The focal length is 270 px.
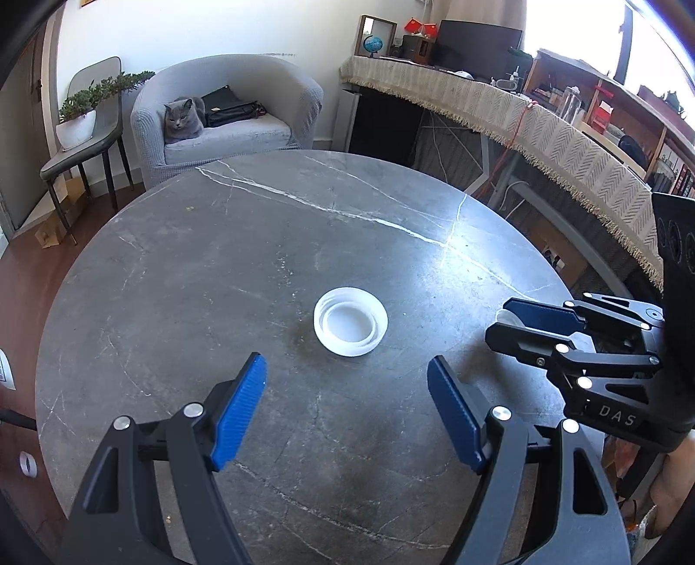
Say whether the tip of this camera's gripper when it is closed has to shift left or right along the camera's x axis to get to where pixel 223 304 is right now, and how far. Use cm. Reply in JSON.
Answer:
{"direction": "left", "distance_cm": 7.2}

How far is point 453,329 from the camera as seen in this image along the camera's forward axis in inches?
6.41

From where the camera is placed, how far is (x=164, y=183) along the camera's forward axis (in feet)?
0.744

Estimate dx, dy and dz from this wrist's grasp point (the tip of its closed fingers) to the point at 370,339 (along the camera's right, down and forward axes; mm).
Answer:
(14, -7, 14)

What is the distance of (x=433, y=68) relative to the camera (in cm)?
76.4

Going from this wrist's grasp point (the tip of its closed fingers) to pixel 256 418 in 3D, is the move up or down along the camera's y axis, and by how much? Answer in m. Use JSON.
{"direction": "down", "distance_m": 0.026}

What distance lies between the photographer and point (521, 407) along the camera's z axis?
12.9 cm

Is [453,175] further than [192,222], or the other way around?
[453,175]

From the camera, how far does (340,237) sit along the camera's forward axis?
0.675 ft

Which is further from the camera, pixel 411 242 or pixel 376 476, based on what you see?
pixel 411 242

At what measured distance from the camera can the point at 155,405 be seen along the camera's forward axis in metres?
0.099

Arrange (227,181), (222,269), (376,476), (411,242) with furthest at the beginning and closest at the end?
(227,181)
(411,242)
(222,269)
(376,476)

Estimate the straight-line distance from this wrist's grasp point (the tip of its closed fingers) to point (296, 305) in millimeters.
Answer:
46

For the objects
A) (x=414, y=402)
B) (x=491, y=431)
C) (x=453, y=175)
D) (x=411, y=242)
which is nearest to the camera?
(x=491, y=431)

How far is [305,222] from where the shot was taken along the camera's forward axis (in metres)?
0.211

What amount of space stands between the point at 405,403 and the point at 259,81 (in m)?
1.327

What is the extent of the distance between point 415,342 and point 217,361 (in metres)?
0.111

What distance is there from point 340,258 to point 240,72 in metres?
1.338

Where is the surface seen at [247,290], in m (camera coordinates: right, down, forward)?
(-0.060, 0.002, 0.157)

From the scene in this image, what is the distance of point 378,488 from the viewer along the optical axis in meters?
0.095

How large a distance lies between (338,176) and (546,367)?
26.4 centimetres

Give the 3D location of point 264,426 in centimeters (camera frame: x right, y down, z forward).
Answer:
(-3.7, 6.4, 10.8)

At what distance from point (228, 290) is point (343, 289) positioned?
71 mm

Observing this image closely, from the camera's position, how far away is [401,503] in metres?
0.091

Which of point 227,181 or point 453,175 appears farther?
point 453,175

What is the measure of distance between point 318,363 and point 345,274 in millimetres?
67

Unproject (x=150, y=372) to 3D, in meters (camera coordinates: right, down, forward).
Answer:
(-0.104, 0.045, 0.109)
